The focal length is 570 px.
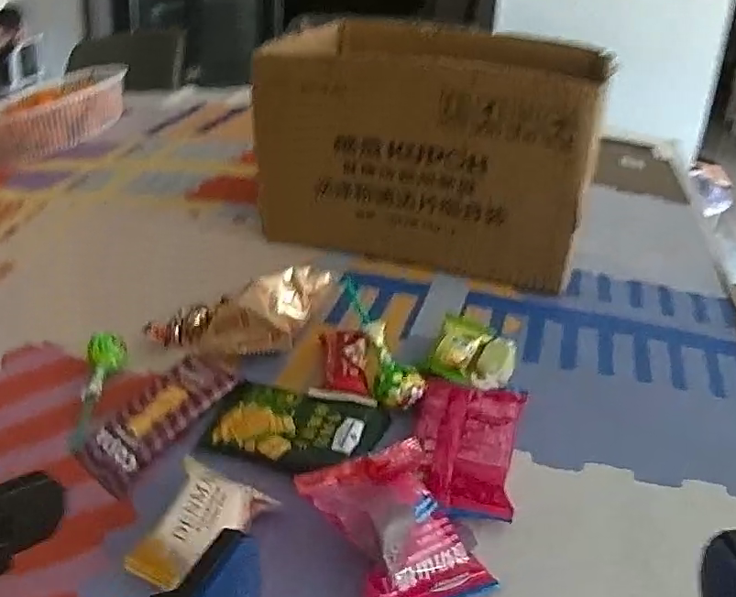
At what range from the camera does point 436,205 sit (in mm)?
367

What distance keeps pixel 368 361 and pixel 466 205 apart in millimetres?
126

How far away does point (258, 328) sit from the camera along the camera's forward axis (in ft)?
1.009

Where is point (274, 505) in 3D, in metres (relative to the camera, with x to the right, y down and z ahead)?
(-0.044, 0.091, 0.239)

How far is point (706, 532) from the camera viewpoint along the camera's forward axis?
21.1cm

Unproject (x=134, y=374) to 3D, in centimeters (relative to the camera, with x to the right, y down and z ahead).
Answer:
(-14.3, 4.2, 32.1)

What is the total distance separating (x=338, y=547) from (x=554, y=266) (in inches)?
9.06

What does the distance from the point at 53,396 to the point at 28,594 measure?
0.136 m

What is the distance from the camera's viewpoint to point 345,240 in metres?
0.412

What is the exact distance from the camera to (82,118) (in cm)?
72.0

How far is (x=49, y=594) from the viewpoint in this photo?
19.9 cm

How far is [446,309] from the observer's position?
0.363 metres

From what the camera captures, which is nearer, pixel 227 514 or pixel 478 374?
pixel 227 514

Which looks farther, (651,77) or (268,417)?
(651,77)

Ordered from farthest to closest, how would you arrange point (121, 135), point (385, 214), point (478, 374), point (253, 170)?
point (121, 135) > point (253, 170) > point (385, 214) > point (478, 374)

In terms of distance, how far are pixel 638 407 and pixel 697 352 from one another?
78 millimetres

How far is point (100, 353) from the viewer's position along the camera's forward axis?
307 millimetres

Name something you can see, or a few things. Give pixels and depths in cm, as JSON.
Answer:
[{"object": "open brown cardboard box", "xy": [428, 152], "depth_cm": 34.7}]
